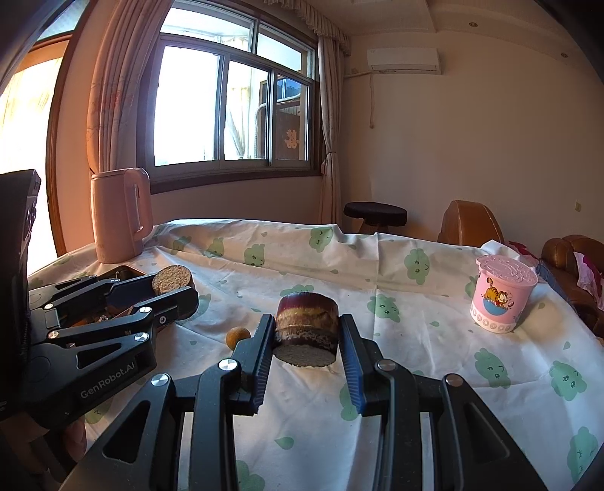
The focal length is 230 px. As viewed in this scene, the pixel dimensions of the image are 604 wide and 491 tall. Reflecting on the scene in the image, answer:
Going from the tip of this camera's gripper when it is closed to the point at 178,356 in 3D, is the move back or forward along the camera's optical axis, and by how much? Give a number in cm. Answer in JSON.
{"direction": "forward", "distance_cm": 7.3}

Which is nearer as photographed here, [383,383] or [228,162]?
[383,383]

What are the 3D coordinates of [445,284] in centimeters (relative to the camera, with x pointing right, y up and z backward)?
(22.7, -4.0, -32.4)

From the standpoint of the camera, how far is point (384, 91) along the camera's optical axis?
1887mm

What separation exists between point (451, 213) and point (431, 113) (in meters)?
1.24

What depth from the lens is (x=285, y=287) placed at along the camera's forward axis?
0.35 m

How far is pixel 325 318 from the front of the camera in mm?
107

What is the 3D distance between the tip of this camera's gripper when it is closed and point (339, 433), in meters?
0.10

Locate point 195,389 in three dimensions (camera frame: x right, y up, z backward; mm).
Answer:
(-38, -45, -65)

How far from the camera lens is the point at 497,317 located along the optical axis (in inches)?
8.62

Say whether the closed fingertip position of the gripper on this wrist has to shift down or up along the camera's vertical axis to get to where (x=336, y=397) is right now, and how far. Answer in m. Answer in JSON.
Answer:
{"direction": "down", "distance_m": 0.079}

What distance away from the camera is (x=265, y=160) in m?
1.78

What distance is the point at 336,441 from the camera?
0.13 meters

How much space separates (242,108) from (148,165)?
888mm

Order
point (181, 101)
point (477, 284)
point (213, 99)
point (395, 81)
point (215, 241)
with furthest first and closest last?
point (395, 81)
point (213, 99)
point (181, 101)
point (215, 241)
point (477, 284)

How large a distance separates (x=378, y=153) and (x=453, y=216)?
132.2 cm

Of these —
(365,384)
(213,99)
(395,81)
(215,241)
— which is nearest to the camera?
(365,384)

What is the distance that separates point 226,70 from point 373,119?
1.59 meters

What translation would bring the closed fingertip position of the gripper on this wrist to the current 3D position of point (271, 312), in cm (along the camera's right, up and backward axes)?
(-4.3, -2.9, -15.7)

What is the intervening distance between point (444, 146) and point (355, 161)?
1.01m

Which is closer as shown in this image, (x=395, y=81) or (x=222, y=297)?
(x=222, y=297)

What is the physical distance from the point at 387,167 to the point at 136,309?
98.86 inches

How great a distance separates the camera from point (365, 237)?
0.41m

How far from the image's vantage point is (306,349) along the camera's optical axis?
10.0cm

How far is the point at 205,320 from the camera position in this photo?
10.26 inches

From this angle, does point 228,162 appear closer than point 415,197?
Yes

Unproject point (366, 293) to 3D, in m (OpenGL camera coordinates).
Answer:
(0.091, -0.049, -0.333)
